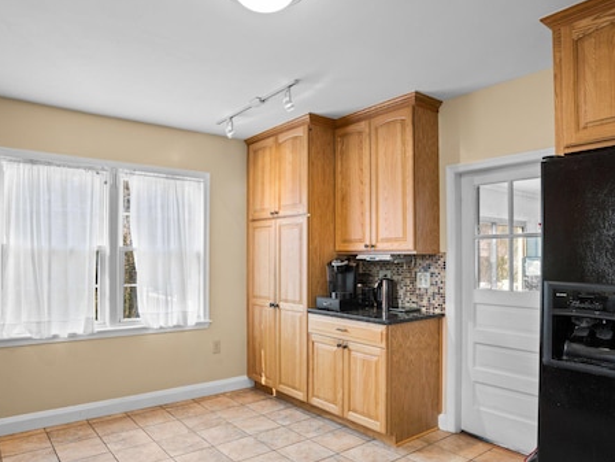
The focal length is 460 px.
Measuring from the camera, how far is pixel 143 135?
4.21 meters

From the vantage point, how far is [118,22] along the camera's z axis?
8.02 ft

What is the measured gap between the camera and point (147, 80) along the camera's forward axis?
3.22m

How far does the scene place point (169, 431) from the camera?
3.50 meters

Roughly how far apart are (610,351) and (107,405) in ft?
12.1

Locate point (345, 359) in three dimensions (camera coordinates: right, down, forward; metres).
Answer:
(0.30, 1.02, 3.60)

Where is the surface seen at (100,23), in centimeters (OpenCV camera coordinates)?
(-110, -109, 245)

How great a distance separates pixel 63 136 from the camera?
379 cm

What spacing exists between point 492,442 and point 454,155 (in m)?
2.16

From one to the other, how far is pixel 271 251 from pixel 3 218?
224cm

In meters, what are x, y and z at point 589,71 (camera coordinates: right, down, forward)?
(1.33, -0.75, 2.23)

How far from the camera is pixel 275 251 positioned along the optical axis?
14.4 ft

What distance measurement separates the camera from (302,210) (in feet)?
13.4

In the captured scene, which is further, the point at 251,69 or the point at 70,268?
the point at 70,268

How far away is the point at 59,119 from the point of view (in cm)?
378

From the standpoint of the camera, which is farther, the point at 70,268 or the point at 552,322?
the point at 70,268

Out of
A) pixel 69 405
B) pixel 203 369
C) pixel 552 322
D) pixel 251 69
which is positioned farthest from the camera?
pixel 203 369

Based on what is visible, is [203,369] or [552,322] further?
[203,369]

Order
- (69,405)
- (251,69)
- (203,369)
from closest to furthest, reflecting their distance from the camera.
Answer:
(251,69) → (69,405) → (203,369)

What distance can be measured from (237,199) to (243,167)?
1.12 ft

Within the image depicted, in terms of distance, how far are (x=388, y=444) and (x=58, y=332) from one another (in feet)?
9.01

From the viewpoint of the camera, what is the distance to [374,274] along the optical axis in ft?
13.9

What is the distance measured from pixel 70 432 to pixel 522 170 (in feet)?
12.8
